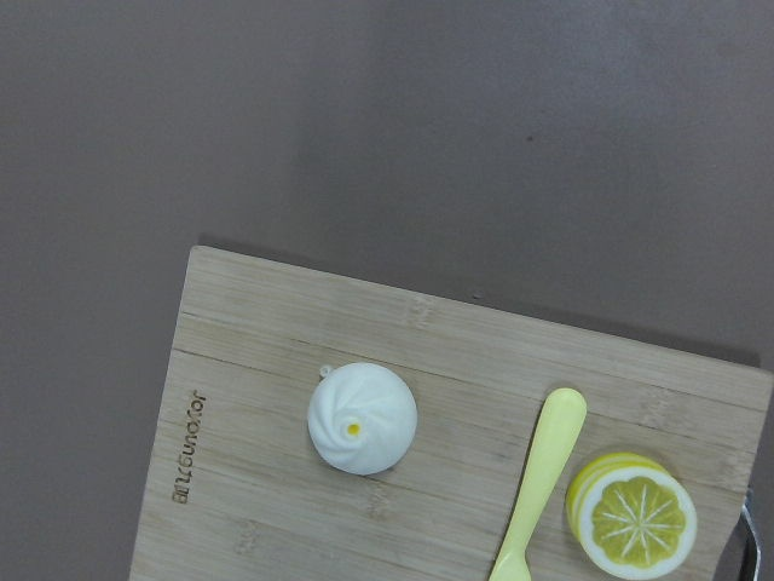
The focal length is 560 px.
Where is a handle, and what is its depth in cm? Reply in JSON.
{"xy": [562, 414], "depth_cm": 29.5}
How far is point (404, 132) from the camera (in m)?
0.329
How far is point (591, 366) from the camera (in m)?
0.299
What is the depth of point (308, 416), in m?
0.303
